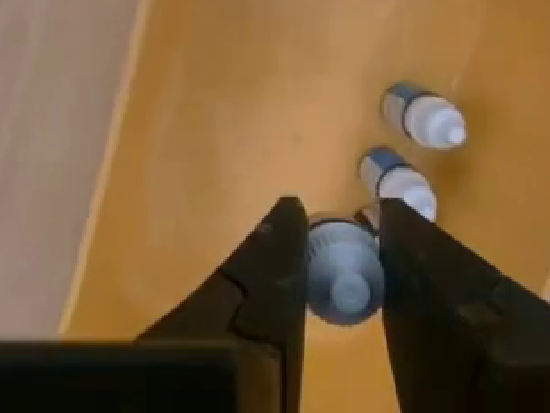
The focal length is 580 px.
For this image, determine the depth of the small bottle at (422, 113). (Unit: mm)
201 mm
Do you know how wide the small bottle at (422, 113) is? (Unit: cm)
1.6 cm
